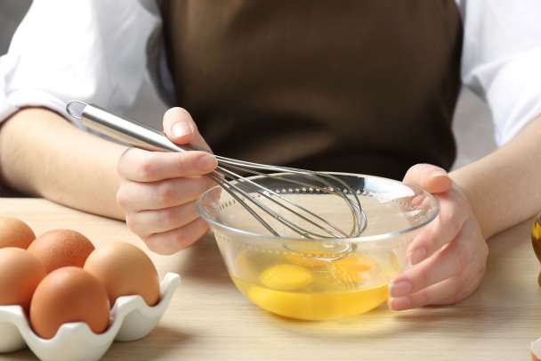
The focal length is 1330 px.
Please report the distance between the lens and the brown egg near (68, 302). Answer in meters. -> About 0.770 m.
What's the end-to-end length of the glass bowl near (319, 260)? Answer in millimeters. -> 140 mm.
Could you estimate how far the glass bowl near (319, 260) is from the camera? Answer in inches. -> Looks like 33.0 in.
